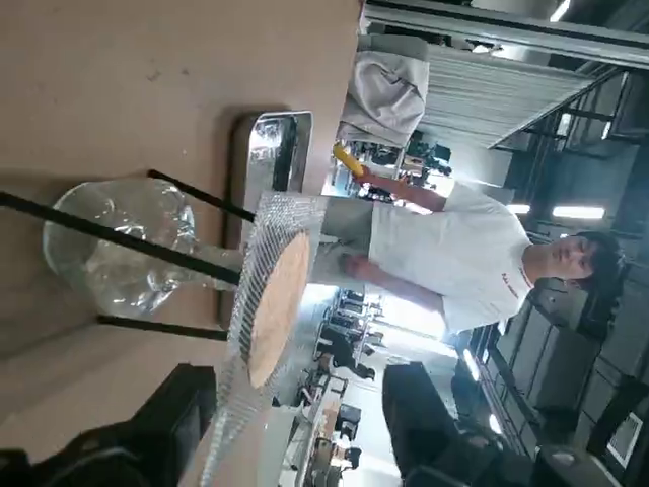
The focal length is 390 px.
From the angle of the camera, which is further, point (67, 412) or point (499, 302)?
point (499, 302)

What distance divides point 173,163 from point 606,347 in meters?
4.79

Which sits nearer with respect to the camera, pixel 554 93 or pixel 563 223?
pixel 554 93

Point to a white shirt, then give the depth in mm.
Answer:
(446, 255), 1364 mm

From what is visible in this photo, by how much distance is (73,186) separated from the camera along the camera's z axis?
21.3 cm

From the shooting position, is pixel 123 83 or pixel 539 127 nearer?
pixel 123 83

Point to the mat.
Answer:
(266, 305)

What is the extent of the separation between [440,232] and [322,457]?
182.0 cm

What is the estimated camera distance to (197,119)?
31.0 centimetres

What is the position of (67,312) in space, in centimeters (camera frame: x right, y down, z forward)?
(-15.5, 3.9, 23.1)

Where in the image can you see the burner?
[115, 249]

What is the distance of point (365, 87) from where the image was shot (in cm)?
161.5

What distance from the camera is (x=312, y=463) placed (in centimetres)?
247.4

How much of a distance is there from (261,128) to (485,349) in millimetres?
6570

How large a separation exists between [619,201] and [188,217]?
5238 millimetres

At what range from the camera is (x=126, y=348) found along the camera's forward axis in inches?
11.65

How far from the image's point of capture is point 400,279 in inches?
54.79

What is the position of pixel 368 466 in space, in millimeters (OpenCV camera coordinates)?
(561, 3003, 5352)

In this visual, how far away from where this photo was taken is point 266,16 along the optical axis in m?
0.38

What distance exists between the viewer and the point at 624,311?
3837 mm
